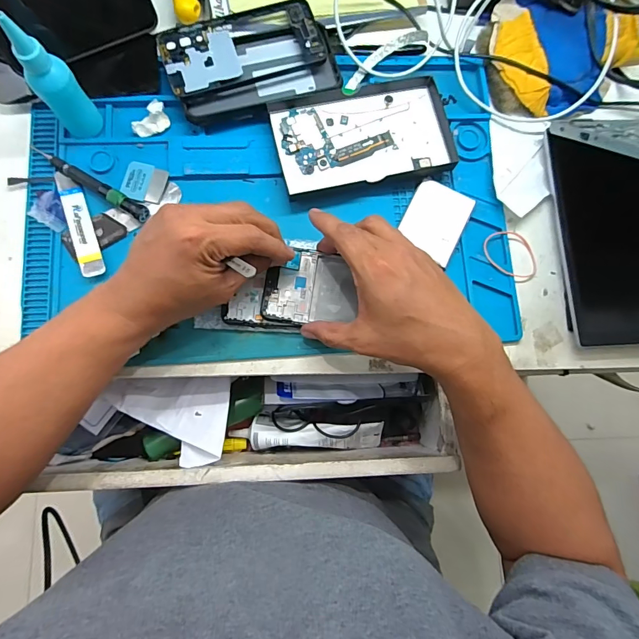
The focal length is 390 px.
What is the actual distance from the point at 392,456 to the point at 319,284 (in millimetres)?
194

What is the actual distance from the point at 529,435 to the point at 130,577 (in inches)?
12.54

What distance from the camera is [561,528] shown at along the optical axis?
30.7 cm

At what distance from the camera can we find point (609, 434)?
3.724ft

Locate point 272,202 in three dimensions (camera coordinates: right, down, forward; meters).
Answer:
(-0.048, -0.121, 0.404)

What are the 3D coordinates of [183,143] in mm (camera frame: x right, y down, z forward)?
(-139, -180, 402)

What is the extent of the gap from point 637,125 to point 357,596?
1.758 feet

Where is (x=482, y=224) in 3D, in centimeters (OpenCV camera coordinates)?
(17.1, -10.0, 41.1)

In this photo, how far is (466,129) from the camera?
431mm

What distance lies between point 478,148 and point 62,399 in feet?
1.527

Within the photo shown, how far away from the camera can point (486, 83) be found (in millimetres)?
438

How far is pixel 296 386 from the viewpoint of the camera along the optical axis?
0.417m

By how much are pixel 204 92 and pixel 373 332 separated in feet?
0.979

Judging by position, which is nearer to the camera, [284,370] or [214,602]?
[214,602]

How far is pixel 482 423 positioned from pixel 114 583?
296mm

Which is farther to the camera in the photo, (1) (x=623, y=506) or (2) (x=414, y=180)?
(1) (x=623, y=506)

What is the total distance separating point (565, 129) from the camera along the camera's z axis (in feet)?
1.304

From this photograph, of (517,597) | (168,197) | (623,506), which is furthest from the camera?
(623,506)

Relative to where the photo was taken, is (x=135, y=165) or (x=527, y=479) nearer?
(x=527, y=479)

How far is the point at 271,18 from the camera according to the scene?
40.8 cm

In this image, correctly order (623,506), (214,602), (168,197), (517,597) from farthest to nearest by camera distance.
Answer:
(623,506), (168,197), (517,597), (214,602)

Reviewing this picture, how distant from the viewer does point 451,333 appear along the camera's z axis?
0.945ft

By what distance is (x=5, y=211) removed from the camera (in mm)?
386
